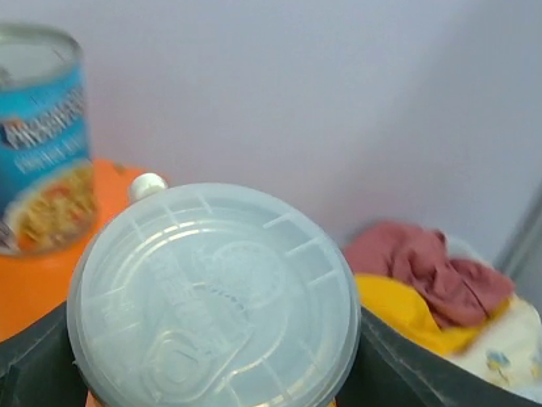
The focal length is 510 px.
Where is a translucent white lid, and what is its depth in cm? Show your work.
Location: (214, 299)
Edges: (68, 317), (358, 317)
Span in the image = 358 - 68 = 290 px
Actual span: about 6.4 cm
Depth = focal length * actual span / span in the image = 510 * 6.4 / 290 = 11.3 cm
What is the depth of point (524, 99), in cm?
63.5
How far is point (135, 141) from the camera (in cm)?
53.7
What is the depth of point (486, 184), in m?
0.720
